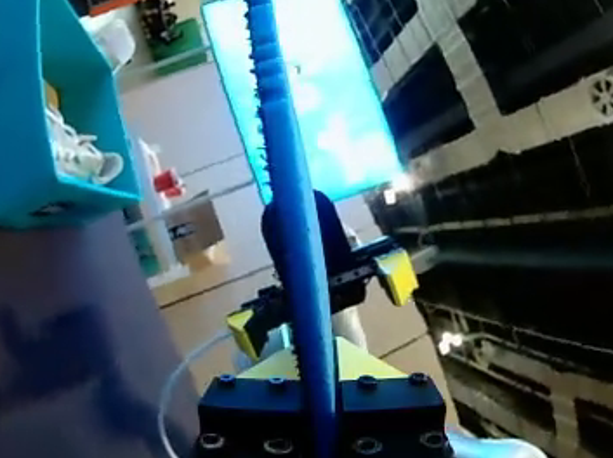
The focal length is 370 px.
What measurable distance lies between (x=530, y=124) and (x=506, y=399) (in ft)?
17.94

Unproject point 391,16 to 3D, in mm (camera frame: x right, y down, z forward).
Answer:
(1480, -3759, 5608)

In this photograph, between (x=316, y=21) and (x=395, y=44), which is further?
(x=395, y=44)

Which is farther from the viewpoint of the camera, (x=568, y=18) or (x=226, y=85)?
(x=568, y=18)

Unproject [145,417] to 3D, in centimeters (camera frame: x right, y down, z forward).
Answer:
(-29.4, 34.4, 55.7)

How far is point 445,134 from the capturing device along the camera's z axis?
220.89 inches

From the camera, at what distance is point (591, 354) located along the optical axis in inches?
155.15

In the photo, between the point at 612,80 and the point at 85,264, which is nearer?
the point at 85,264

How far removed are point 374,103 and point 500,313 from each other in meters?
5.51

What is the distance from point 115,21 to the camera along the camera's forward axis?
1.69 meters

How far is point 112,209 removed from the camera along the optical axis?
1.998 ft

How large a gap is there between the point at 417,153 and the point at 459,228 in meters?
1.56

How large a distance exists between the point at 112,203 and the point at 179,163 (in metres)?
1.91

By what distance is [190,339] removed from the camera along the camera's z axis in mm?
2142

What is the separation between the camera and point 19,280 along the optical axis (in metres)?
0.36

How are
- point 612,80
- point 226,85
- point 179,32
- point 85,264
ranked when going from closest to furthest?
point 85,264 → point 226,85 → point 612,80 → point 179,32

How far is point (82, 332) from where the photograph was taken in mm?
484

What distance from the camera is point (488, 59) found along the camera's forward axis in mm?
4202

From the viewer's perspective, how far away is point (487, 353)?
247.18 inches

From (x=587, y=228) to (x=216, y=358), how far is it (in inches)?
177.29

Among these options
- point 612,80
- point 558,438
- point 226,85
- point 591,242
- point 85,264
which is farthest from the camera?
point 558,438

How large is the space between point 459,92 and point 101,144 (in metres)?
5.44

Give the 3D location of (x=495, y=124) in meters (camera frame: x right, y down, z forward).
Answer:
(2.652, -1.444, 4.517)
